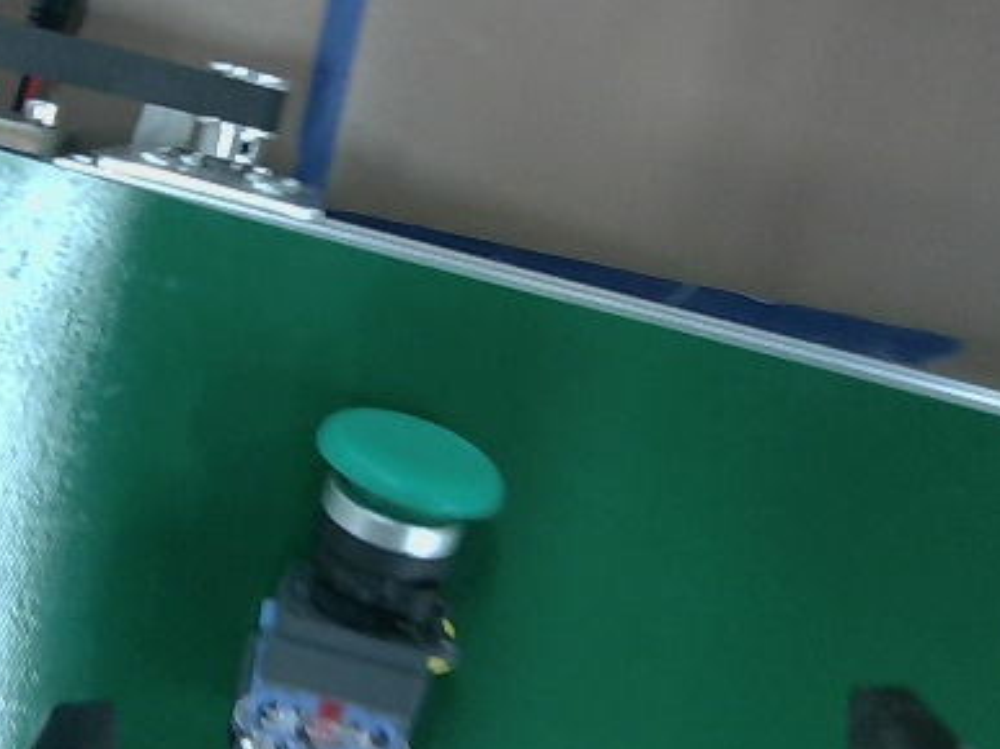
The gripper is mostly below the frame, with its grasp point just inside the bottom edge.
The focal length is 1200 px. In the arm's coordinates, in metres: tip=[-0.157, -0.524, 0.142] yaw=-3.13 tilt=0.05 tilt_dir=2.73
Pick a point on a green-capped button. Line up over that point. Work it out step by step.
Green-capped button: at (414, 468)
Going straight down, the gripper lands at: (424, 521)
Offset right in the picture ≈ -0.001 m
Offset up in the picture ≈ 0.010 m
Picture right, in the arm's axes = (cos(yaw), sin(yaw)) = (cos(-3.13), sin(-3.13)) = (-1.000, -0.012)
Picture up, in the arm's axes = (-sin(yaw), cos(yaw)) = (0.012, -1.000)
Move = offset right · picture right + offset up · picture up = -0.001 · (-1.000, -0.012) + 0.010 · (0.012, -1.000) = (0.001, -0.010) m
New position = tip + move = (-0.157, -0.524) + (0.001, -0.010) = (-0.156, -0.534) m
Length of the move = √(0.001² + (-0.010)²) = 0.010 m
Lined up before the move (within 0.02 m)? 0.010 < 0.02, so yes
